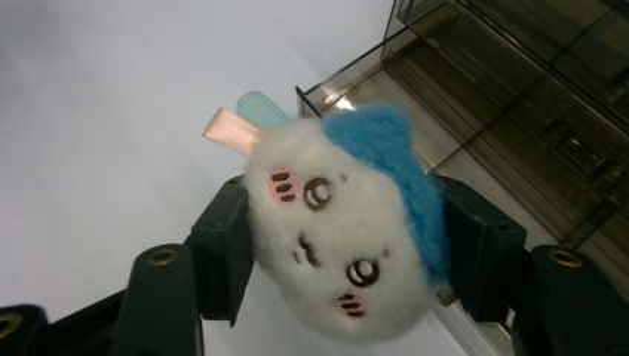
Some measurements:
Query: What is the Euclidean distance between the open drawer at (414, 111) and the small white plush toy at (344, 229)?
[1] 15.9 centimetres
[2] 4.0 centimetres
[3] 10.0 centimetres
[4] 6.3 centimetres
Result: 1
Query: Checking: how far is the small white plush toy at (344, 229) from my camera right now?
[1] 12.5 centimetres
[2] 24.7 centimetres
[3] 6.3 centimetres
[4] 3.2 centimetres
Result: 3
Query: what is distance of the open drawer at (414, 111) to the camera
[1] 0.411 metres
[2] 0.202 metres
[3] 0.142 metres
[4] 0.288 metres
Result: 2
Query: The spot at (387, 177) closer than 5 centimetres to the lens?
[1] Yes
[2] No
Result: 2
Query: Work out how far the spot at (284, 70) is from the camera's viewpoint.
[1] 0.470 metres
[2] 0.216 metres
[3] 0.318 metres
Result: 2
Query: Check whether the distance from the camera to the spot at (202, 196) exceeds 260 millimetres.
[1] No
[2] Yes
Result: 1
